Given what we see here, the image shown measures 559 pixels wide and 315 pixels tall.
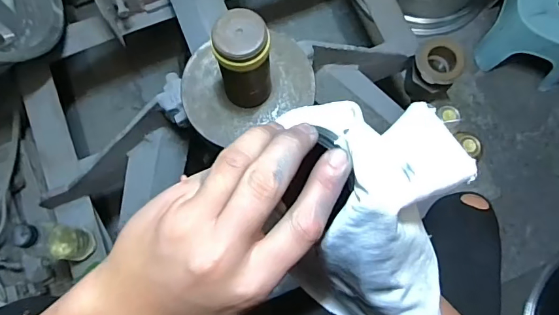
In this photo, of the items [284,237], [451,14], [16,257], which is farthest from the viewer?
[451,14]

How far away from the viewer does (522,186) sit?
40.63 inches

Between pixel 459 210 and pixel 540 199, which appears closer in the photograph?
pixel 459 210

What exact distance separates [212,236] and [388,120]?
559 millimetres

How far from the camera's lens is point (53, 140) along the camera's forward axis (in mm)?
786

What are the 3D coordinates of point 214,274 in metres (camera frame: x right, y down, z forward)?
(-0.030, 0.055, 0.198)

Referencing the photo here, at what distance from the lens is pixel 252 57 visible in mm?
368

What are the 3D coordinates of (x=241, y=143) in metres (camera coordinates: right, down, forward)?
(-0.019, -0.007, 0.215)

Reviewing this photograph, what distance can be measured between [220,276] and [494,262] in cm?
50.2

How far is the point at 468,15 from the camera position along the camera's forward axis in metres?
1.134

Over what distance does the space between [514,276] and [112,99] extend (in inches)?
42.99

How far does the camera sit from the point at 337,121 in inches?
9.52

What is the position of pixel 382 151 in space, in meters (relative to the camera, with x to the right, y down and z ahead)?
(0.058, -0.003, 0.233)

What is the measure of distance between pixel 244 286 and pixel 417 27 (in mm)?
1138

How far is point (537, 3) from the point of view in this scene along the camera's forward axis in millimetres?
954

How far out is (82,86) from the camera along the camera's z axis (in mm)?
1112

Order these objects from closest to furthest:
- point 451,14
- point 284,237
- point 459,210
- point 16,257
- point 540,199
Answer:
1. point 284,237
2. point 459,210
3. point 16,257
4. point 540,199
5. point 451,14

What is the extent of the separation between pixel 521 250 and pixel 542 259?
48 mm

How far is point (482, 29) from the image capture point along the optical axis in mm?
1148

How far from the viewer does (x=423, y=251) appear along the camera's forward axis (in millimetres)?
279

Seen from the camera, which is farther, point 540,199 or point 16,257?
point 540,199

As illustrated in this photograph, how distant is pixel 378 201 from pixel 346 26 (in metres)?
1.021

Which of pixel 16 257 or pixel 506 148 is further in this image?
pixel 506 148
